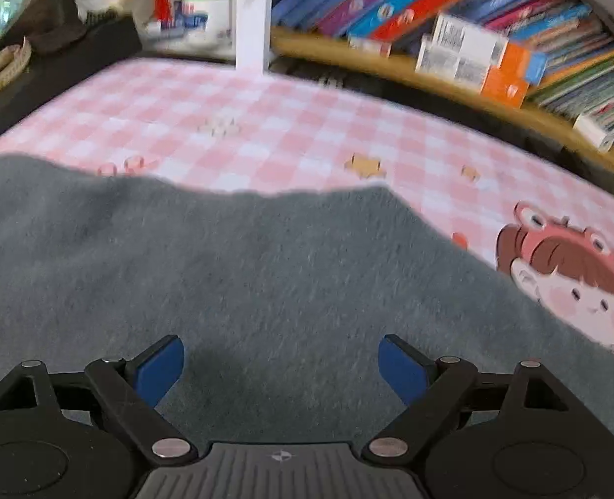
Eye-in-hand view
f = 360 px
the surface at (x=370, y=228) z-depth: 206 millimetres
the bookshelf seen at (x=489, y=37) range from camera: 341 millimetres
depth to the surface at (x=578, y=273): 256 millimetres
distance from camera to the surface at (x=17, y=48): 329 millimetres
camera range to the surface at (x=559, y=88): 387 millimetres
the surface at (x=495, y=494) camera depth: 42 millimetres
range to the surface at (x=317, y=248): 199 millimetres
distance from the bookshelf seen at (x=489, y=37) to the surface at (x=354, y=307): 371 millimetres
